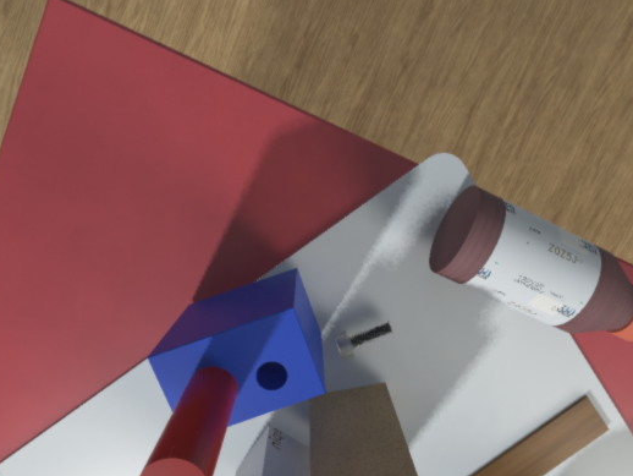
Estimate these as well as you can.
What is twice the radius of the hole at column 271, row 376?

1.3 cm

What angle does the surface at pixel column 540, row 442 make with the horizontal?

0 degrees

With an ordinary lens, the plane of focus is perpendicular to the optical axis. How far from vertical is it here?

81 degrees

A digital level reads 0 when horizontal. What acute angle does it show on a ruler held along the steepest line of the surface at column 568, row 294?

11 degrees

